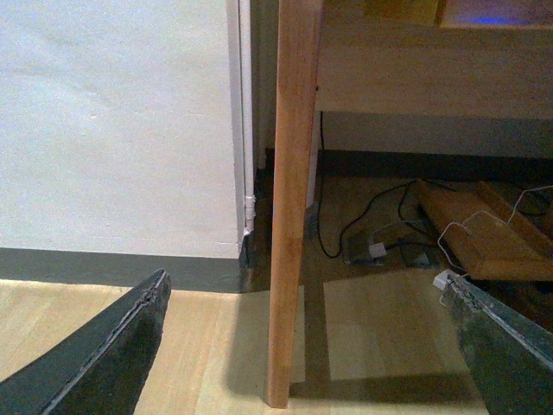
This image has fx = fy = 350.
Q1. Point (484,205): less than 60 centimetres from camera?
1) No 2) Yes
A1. 1

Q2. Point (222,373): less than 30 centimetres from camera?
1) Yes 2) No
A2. 2

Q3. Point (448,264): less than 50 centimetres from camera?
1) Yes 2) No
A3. 2

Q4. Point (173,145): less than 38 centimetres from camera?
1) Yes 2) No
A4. 2

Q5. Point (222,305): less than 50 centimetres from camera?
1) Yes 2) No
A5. 2

